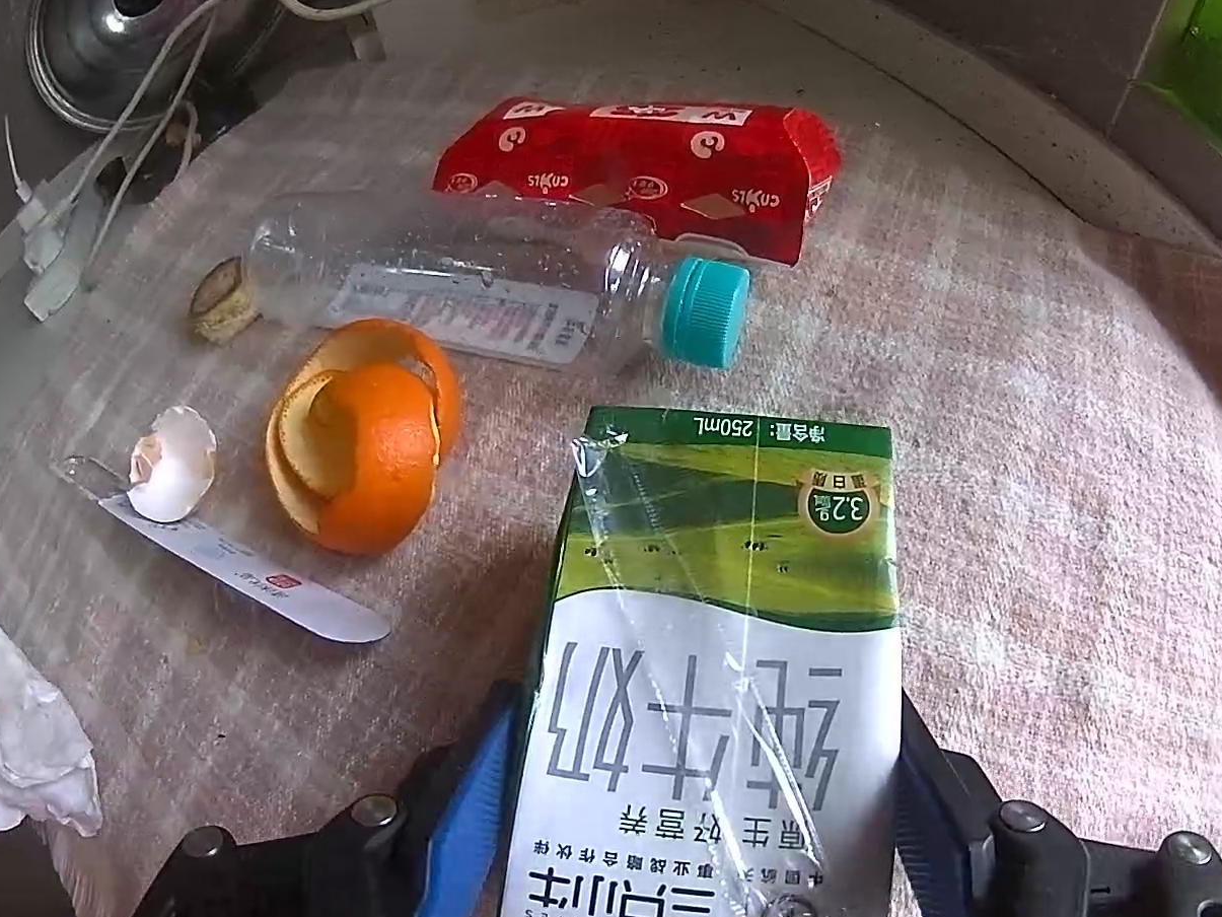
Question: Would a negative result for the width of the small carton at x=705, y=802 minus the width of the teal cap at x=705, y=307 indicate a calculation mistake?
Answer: yes

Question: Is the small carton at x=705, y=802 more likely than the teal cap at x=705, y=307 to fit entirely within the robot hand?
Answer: no

